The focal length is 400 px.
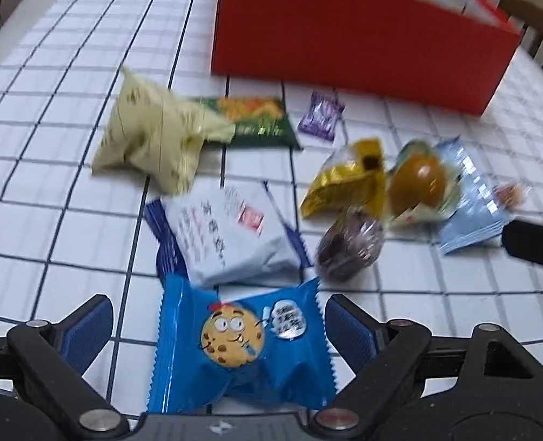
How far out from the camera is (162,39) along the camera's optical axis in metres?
0.35

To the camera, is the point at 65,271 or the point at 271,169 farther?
the point at 271,169

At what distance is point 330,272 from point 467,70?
9.84 inches

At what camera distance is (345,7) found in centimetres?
27.7

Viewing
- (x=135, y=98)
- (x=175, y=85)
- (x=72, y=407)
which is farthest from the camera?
(x=175, y=85)

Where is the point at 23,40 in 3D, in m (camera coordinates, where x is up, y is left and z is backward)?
(0.183, 0.247, -0.323)

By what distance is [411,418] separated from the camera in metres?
0.06

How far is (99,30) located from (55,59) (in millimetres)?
65

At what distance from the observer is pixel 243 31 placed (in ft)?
0.96

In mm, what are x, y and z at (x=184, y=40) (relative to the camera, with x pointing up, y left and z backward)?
(174, 81, -357)

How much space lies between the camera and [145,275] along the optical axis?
0.679 feet

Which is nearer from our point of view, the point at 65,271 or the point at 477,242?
the point at 65,271

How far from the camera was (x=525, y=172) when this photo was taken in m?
0.34

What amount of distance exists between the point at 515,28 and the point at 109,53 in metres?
0.38

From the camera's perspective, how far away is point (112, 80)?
11.89 inches

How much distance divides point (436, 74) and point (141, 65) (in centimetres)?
26.6

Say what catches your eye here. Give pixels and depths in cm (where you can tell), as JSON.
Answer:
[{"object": "green packet", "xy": [255, 120], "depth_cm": 28.3}, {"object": "open red box", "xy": [353, 43], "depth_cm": 30.7}, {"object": "small purple sweet", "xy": [321, 114], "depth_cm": 30.7}, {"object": "checked tablecloth", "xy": [18, 180], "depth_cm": 22.4}, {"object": "blue cookie packet", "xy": [242, 343]}, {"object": "dark round sweet", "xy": [348, 250], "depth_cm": 20.8}]

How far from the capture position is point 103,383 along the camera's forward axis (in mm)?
168
